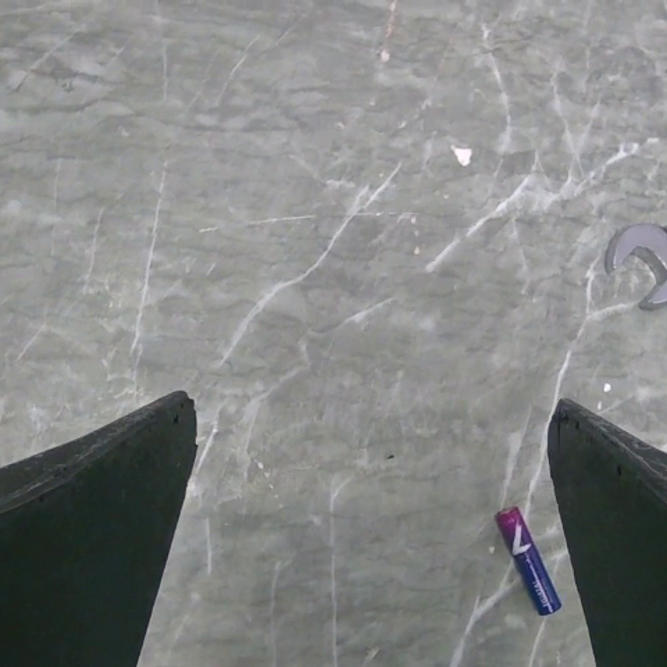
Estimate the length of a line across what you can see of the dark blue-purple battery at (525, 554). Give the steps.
True size ~ 4.5 cm
Edges: (504, 508), (552, 613)
Size in pixels = sqrt((552 - 504)**2 + (613 - 508)**2) = 115 px
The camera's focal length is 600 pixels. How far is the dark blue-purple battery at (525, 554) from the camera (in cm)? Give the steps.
Distance = focal length * true size / size in pixels = 600 * 4.5 / 115 = 23.5 cm
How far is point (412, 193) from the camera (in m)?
0.293
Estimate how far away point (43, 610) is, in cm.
8.5
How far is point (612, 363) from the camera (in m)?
0.290
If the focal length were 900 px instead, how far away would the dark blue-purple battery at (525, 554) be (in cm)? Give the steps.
Distance = focal length * true size / size in pixels = 900 * 4.5 / 115 = 35.2 cm
